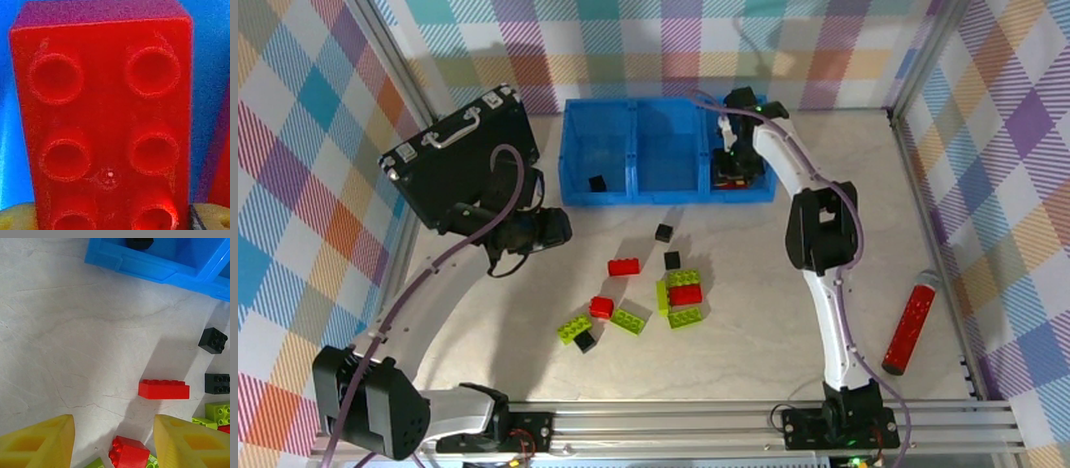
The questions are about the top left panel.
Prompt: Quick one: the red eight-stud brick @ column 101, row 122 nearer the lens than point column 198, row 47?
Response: Yep

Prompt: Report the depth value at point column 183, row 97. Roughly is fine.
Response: 8 centimeters

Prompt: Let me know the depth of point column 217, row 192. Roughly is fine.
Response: 10 centimeters

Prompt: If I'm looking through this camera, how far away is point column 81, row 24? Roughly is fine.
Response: 7 centimeters

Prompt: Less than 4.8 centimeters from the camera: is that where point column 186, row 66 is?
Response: Nope

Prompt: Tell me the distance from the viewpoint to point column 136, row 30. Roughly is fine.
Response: 7 centimeters

